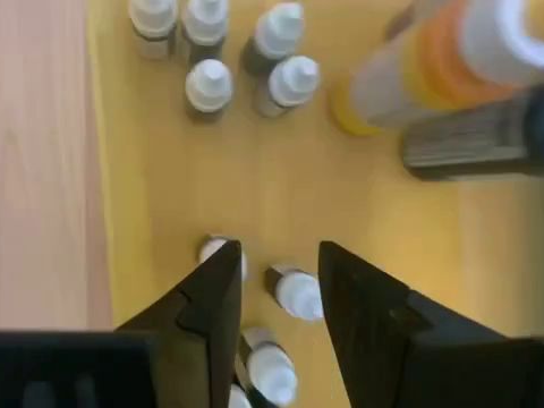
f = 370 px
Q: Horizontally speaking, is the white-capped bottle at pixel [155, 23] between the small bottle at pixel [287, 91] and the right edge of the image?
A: No
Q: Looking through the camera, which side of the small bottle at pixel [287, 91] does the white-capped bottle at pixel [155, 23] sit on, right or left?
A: Left
